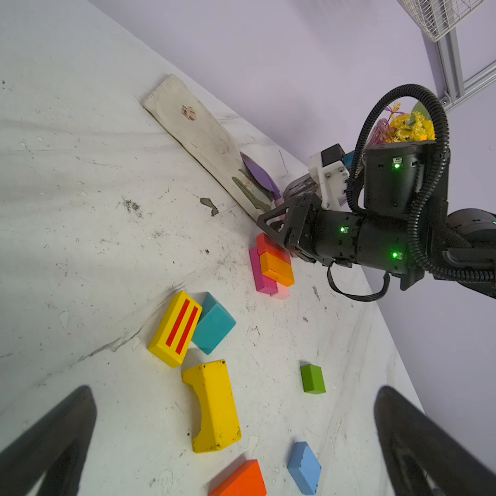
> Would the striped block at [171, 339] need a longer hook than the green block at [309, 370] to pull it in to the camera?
no
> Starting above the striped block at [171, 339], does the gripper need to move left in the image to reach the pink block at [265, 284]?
no
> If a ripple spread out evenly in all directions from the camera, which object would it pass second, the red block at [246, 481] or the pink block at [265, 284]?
the pink block
